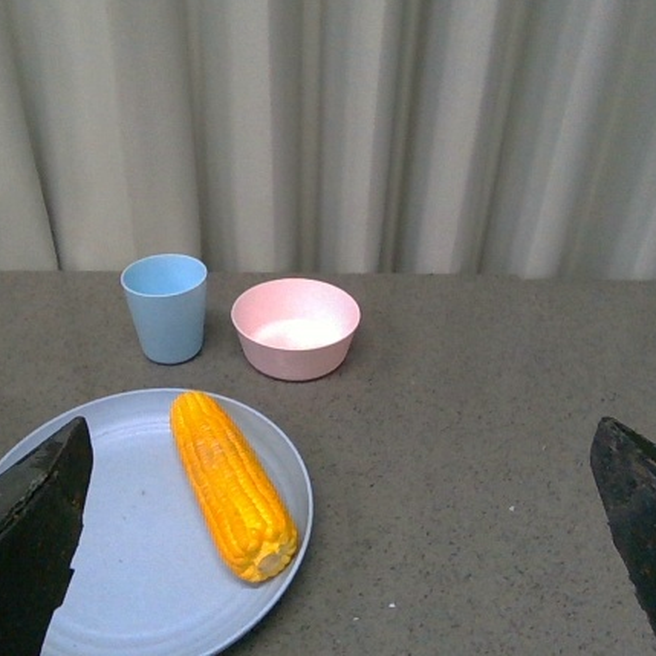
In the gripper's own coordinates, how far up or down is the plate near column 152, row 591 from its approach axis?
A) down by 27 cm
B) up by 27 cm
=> A
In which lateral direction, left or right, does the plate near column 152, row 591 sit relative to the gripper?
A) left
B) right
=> A
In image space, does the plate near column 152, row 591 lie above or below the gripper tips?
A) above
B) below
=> B
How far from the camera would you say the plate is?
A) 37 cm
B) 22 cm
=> A
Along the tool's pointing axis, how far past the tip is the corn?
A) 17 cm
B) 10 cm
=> A
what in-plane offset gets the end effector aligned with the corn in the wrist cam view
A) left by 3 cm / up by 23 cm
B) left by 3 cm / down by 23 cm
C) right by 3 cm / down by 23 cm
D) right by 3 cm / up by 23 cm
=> B
